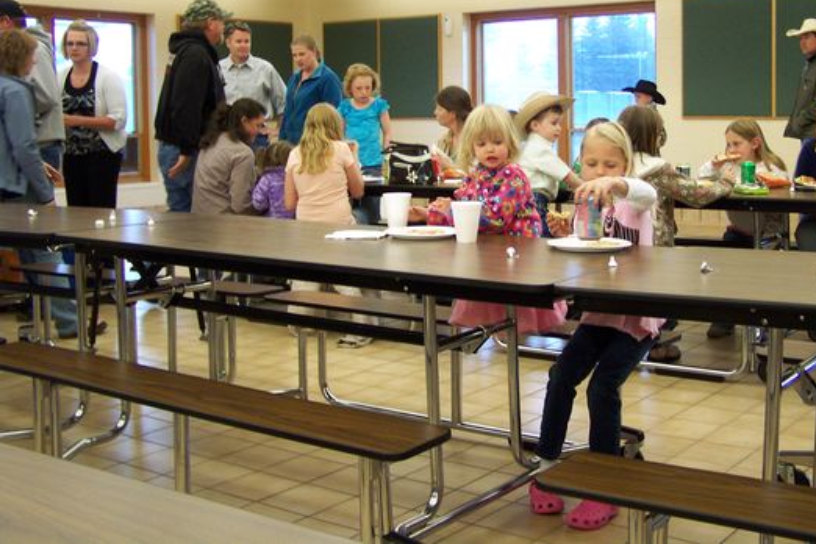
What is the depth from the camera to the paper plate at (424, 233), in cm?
327.1
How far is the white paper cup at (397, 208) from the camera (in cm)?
335.4
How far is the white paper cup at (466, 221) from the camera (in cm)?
316.4
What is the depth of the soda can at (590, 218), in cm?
296.9
